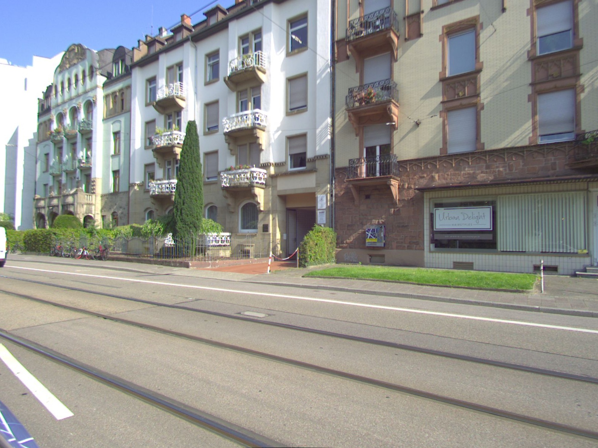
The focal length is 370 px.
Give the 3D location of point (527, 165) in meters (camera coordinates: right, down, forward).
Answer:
(9.19, -2.27, 15.23)

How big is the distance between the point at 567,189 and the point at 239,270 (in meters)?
13.7

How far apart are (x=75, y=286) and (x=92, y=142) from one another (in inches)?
1110

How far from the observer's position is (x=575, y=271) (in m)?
14.2

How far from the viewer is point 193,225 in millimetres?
19027

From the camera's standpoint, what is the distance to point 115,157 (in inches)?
1306

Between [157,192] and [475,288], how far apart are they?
22.6 metres

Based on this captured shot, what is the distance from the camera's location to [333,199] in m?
20.2

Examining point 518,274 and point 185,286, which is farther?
point 518,274

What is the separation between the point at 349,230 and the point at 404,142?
5.10 metres

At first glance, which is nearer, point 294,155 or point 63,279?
point 63,279

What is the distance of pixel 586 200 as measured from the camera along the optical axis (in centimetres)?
1420

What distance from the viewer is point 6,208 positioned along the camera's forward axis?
2050 inches

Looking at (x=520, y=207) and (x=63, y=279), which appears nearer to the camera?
(x=63, y=279)

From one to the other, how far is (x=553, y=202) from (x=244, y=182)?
50.0 ft

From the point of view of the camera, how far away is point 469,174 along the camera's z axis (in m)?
16.4

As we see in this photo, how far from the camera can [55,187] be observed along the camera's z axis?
1547 inches

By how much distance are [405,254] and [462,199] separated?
3535mm

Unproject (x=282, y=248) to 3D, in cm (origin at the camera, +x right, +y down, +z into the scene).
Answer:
(-101, 144, 2253)

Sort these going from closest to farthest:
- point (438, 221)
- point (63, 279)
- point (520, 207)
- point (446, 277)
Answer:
point (446, 277), point (63, 279), point (520, 207), point (438, 221)

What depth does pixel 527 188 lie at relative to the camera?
15195 mm

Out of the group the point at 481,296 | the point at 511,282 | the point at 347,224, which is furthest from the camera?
the point at 347,224

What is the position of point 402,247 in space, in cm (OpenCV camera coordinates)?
(495, 109, 1792)
